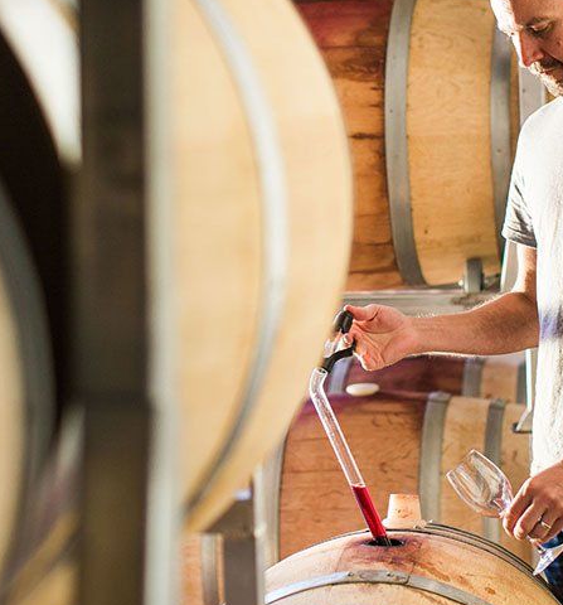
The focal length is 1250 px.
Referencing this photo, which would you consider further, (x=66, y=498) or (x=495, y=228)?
(x=495, y=228)

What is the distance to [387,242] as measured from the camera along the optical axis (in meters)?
3.11

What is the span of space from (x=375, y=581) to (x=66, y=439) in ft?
4.60

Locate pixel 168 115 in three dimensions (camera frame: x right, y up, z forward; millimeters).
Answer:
(-53, 87, 584)

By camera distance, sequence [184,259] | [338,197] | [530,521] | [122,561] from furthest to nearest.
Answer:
[530,521], [338,197], [184,259], [122,561]

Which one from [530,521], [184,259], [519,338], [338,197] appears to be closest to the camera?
[184,259]

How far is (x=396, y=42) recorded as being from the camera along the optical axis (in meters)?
3.03

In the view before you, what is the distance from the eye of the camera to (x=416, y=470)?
2.98 metres

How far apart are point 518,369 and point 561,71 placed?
1.44 metres

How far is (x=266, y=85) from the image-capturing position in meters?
0.79

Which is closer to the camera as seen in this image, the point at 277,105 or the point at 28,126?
the point at 28,126

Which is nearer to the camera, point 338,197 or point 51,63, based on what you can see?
point 51,63

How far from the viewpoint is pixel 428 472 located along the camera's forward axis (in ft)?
9.72

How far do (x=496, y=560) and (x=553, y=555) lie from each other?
0.71 feet

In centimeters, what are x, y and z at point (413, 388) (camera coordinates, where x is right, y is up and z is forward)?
(35, -23, 334)

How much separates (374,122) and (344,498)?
90 centimetres

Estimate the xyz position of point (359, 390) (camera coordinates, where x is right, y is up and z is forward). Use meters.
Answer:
(0.20, -0.22, 3.18)

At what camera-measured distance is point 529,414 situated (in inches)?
118

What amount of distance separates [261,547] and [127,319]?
1.86 feet

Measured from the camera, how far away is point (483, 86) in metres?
2.99

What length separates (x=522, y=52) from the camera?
95.9 inches

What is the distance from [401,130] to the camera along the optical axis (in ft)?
9.74

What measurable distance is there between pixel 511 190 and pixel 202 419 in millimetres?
2131
